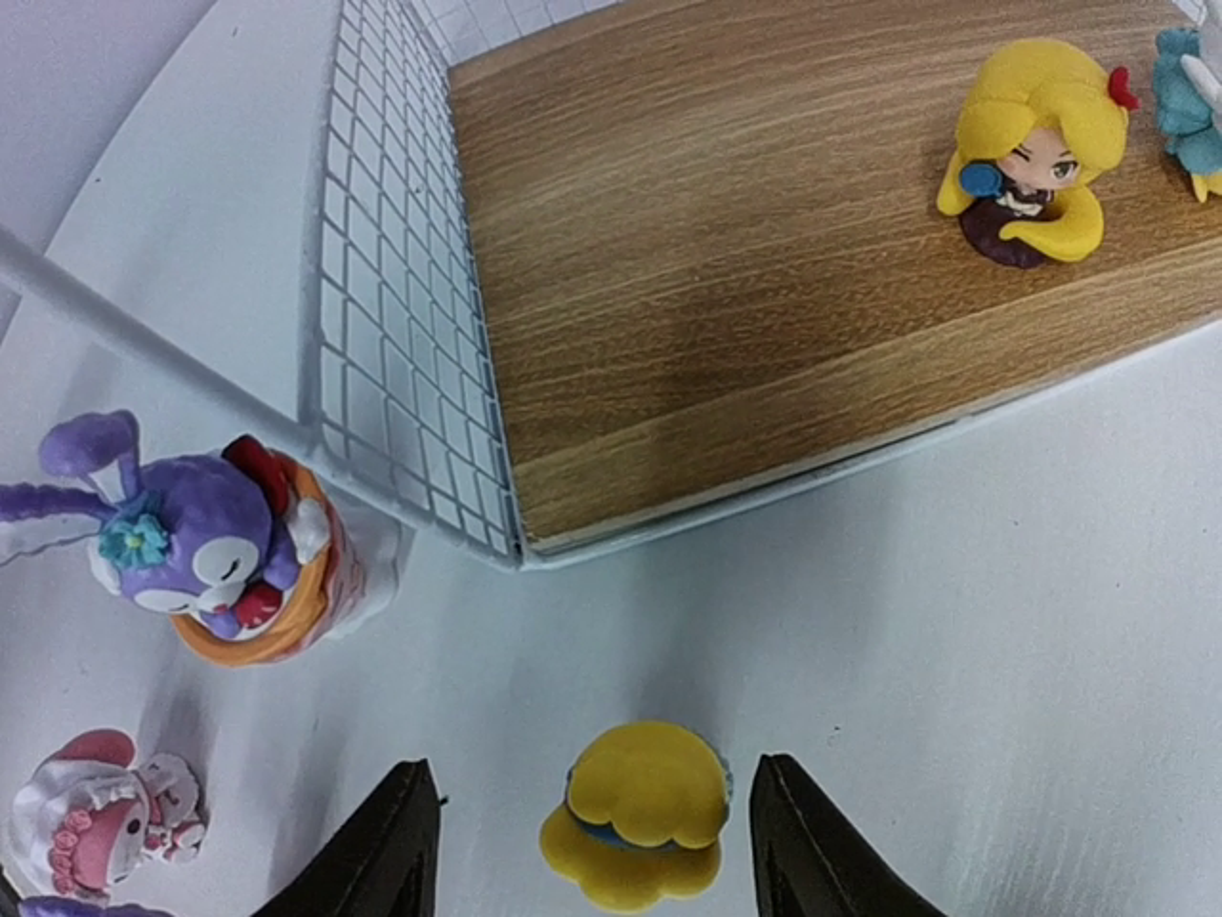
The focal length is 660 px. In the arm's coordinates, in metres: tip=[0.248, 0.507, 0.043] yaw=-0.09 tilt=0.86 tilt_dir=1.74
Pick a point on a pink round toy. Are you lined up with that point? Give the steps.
Pink round toy: at (96, 816)
Where the gripper would land if it went straight down: (592, 794)
Offset right in the picture ≈ -0.134 m
Offset up in the picture ≈ -0.026 m
Picture right, in the arm's axes = (cos(yaw), sin(yaw)) = (cos(-0.09), sin(-0.09)) = (0.996, -0.090)
Picture up, in the arm's axes = (-sin(yaw), cos(yaw)) = (0.090, 0.996)
Move = offset right * picture right + offset up * picture up = -0.134 * (0.996, -0.090) + (-0.026) * (0.090, 0.996) = (-0.136, -0.014) m
Goal = tip + move = (0.248, 0.507) + (-0.136, -0.014) = (0.112, 0.493) m
Length of the move = sqrt((-0.136)^2 + (-0.014)^2) = 0.137 m
Lined up (within 0.02 m)? 0.137 >= 0.02, so no
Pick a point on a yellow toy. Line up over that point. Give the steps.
Yellow toy: at (1041, 132)
Where the gripper would land if it went straight down: (592, 794)
Offset right in the picture ≈ 0.095 m
Offset up in the picture ≈ 0.106 m
Picture right, in the arm's axes = (cos(yaw), sin(yaw)) = (cos(-0.09), sin(-0.09)) = (0.996, -0.090)
Picture up, in the arm's axes = (-sin(yaw), cos(yaw)) = (0.090, 0.996)
Move = offset right * picture right + offset up * picture up = 0.095 * (0.996, -0.090) + 0.106 * (0.090, 0.996) = (0.104, 0.097) m
Goal = tip + move = (0.248, 0.507) + (0.104, 0.097) = (0.352, 0.604) m
Length of the move = sqrt(0.104^2 + 0.097^2) = 0.142 m
Lined up to begin with (within 0.02 m)? 0.142 >= 0.02, so no
